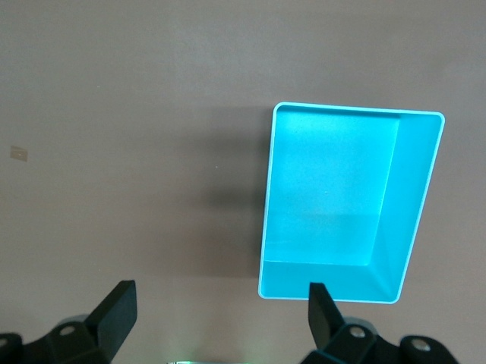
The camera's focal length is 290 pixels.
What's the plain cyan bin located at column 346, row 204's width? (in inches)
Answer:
9.9
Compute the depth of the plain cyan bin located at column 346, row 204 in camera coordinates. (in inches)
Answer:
21.6
